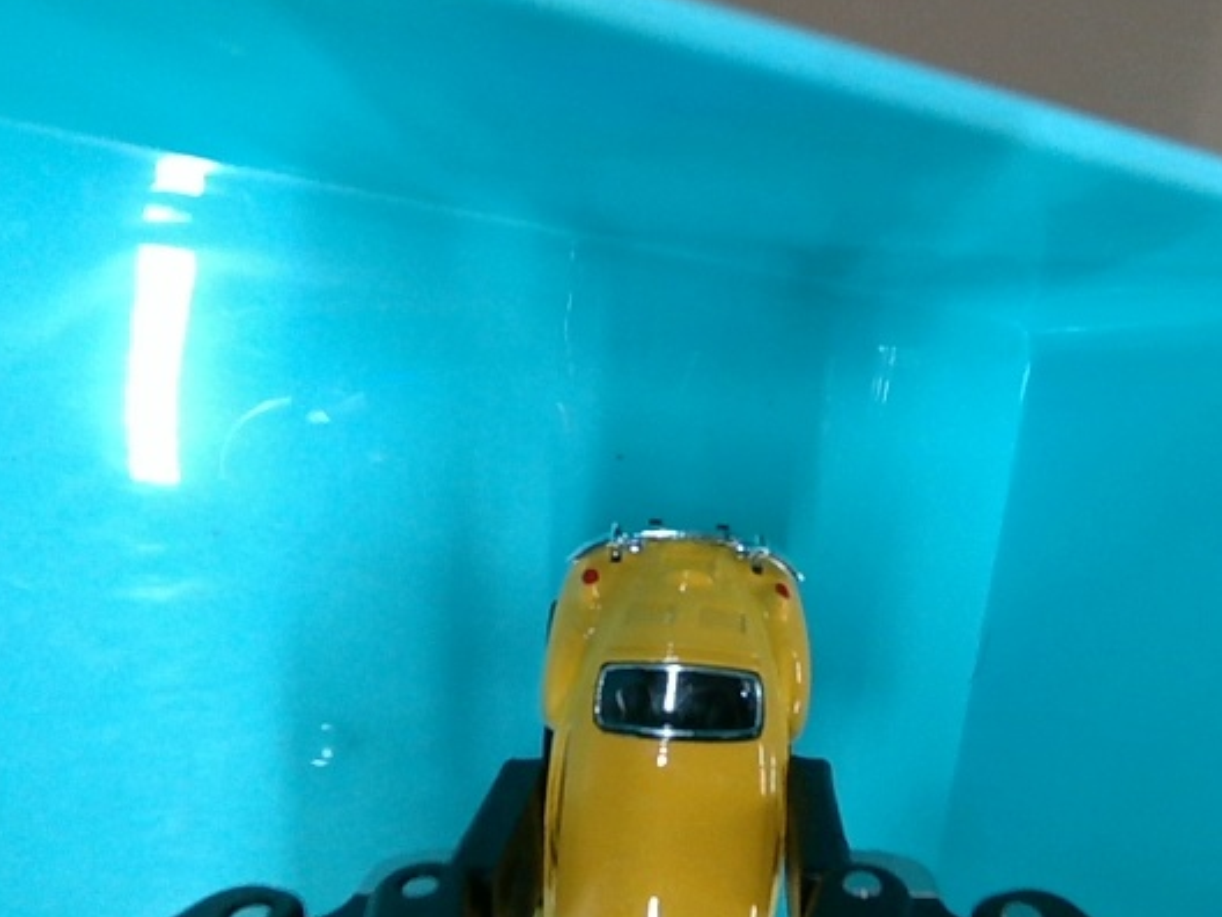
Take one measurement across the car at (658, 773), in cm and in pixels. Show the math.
Physical span ≈ 3.8 cm
Edges: (548, 766), (786, 783)
Span in pixels = √((786 − 548)² + (783 − 766)²) = 239 px
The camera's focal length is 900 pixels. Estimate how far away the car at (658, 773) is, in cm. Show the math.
Depth = focal length × physical span / span in pixels = 900 × 3.8 / 239 = 14.3 cm
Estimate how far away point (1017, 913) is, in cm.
10.7
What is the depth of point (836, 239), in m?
0.158
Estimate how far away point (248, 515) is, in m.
0.170
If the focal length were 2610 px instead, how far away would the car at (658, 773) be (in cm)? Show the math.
Depth = focal length × physical span / span in pixels = 2610 × 3.8 / 239 = 41.5 cm
